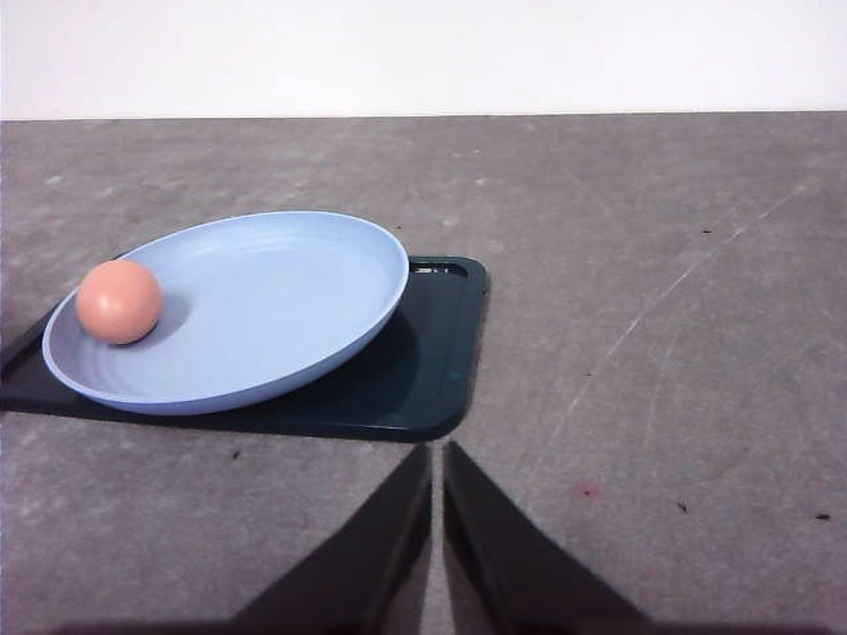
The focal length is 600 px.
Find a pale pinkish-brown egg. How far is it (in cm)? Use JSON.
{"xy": [121, 299], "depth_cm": 32.0}
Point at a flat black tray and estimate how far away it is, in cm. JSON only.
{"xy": [424, 384], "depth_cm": 30.4}
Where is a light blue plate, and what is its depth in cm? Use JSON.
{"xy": [285, 311], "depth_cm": 35.8}
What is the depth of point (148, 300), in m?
0.328
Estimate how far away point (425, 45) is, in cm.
66.2
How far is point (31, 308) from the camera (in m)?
0.394
